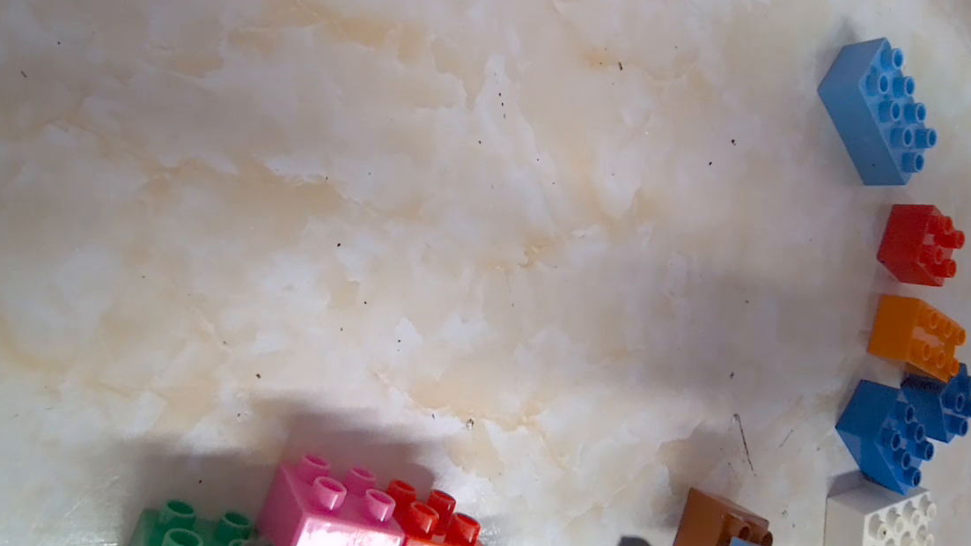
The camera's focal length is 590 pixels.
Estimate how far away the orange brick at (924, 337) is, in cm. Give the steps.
Physical size ~ 4.6 cm
Edge pixels: (875, 318), (956, 350)
Size in pixels = sqrt((956 - 875)**2 + (350 - 318)**2) = 87 px
Depth = focal length * physical size / size in pixels = 590 * 4.6 / 87 = 31.2 cm
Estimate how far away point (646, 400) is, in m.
0.248
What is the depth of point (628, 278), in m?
0.239
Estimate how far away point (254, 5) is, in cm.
16.7
